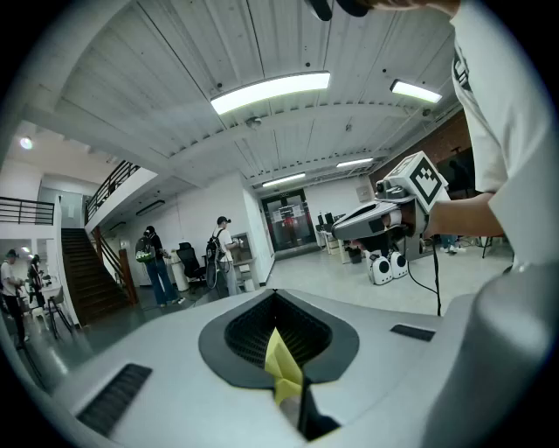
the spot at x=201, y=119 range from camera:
1.38 metres.
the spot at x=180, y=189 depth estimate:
3.05 metres.
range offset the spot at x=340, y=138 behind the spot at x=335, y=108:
1.02 metres.
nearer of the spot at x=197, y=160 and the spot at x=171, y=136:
The spot at x=171, y=136.
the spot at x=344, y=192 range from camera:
4.55 metres.
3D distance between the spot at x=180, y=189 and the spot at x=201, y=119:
2.36 metres.
